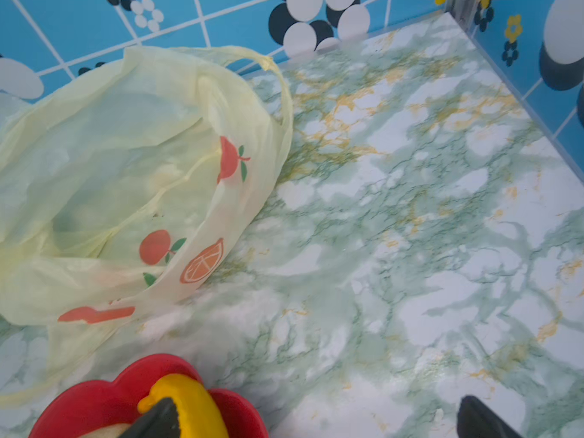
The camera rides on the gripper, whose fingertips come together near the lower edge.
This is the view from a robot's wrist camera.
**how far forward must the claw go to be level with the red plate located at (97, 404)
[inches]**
4.3 inches.

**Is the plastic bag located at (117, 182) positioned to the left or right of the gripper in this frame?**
Left.

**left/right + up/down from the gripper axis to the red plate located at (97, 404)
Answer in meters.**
0.193 meters left, 0.144 meters down.

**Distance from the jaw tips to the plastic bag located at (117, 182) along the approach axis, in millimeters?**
334 millimeters.

